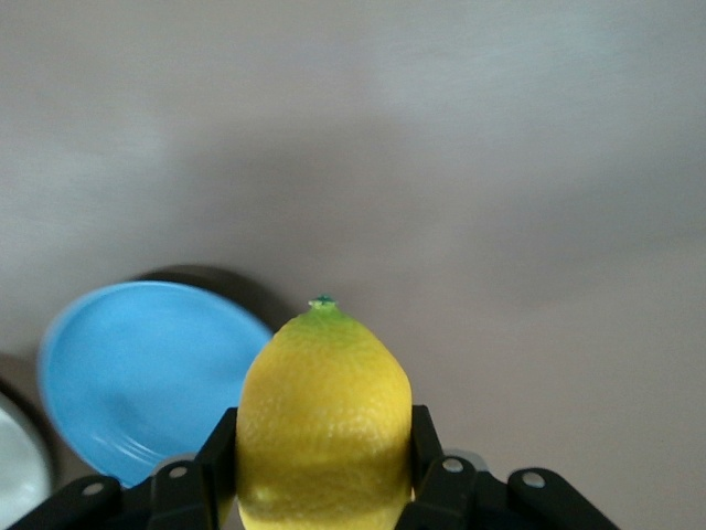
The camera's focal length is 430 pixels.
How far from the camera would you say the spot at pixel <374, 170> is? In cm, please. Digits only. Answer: 29.3
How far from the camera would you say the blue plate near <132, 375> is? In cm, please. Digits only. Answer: 34.8
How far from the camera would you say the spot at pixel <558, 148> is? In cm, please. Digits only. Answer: 28.1
